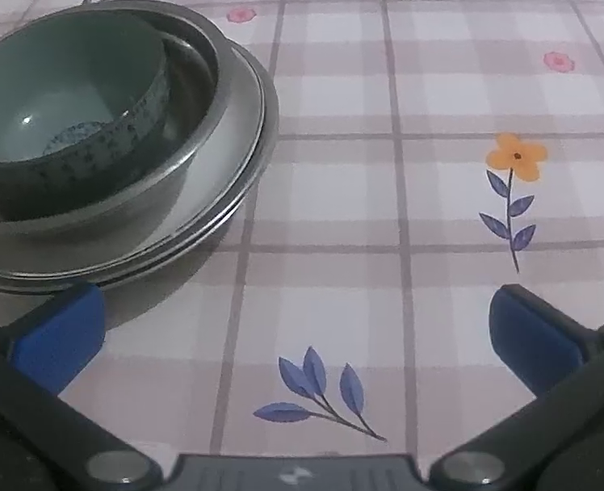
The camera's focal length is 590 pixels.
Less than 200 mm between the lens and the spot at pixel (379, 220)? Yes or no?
no
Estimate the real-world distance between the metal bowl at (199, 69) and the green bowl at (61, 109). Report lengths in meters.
0.09 m
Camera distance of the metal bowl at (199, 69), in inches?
11 in
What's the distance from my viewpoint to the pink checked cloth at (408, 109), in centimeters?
33 cm
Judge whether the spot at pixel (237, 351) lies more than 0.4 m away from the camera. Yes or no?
no
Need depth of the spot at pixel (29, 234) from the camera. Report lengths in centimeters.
22 cm
